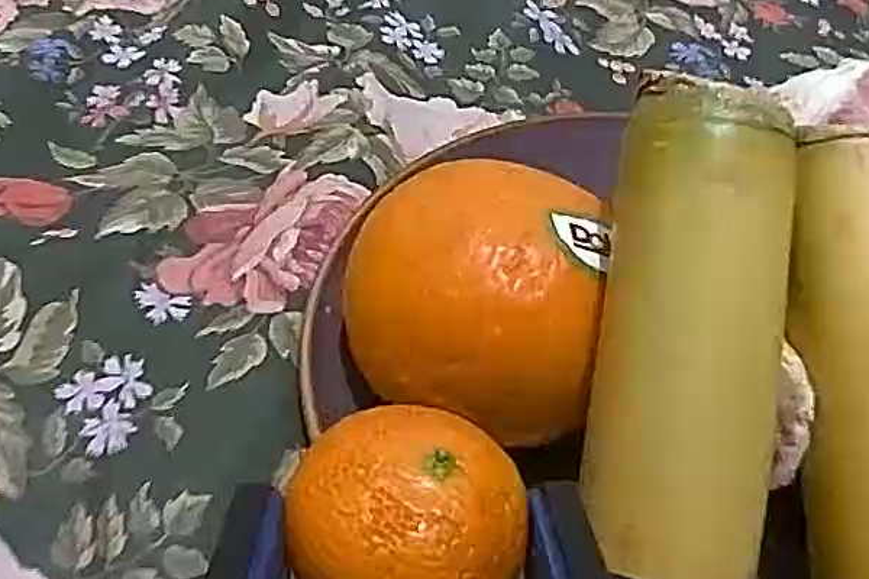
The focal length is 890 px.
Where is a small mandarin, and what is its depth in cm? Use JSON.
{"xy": [407, 526], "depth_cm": 10.7}
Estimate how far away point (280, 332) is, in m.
0.21
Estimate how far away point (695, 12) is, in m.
0.37
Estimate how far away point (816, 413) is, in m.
0.16
